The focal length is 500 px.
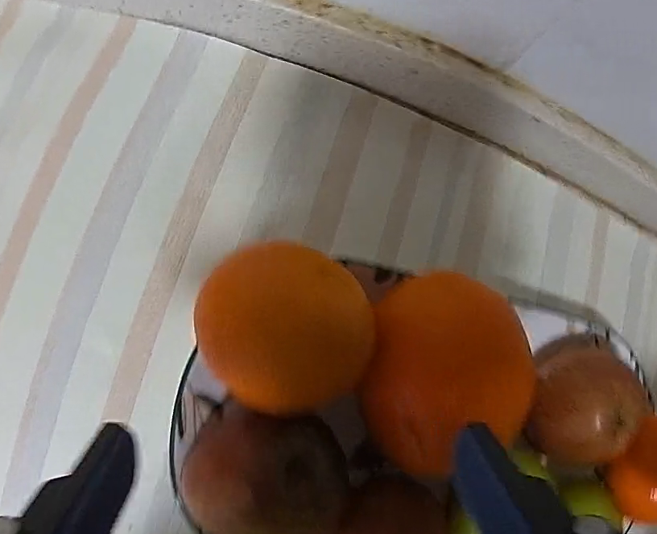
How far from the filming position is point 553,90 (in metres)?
0.237

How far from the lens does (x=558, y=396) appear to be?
212mm

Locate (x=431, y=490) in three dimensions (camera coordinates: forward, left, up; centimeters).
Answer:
(19.2, -4.5, -9.4)

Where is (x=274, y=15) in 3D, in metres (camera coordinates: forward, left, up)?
(0.228, 0.026, 0.129)

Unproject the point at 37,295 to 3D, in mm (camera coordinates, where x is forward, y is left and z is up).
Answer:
(211, 142, -12)

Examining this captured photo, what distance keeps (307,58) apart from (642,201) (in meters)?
0.232

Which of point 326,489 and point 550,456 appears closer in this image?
point 326,489

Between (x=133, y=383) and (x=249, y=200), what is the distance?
0.349 feet

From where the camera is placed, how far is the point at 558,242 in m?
0.284

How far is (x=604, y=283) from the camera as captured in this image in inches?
11.37

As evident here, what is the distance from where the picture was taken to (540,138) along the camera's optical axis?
0.866ft

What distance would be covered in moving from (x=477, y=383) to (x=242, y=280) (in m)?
0.089

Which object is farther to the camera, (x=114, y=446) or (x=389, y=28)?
(x=389, y=28)

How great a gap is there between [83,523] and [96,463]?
1.4cm

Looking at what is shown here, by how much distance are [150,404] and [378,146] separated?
0.179 m

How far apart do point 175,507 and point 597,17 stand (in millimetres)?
300

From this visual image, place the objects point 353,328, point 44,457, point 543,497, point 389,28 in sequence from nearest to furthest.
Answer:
point 543,497 → point 353,328 → point 44,457 → point 389,28

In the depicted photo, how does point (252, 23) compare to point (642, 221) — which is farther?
point (642, 221)

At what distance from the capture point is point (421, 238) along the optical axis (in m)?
0.262

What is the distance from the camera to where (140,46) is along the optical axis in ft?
0.801

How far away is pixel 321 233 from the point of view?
25.0 centimetres

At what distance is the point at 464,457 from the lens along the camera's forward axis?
0.342 feet

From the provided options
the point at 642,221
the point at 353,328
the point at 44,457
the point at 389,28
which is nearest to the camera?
the point at 353,328
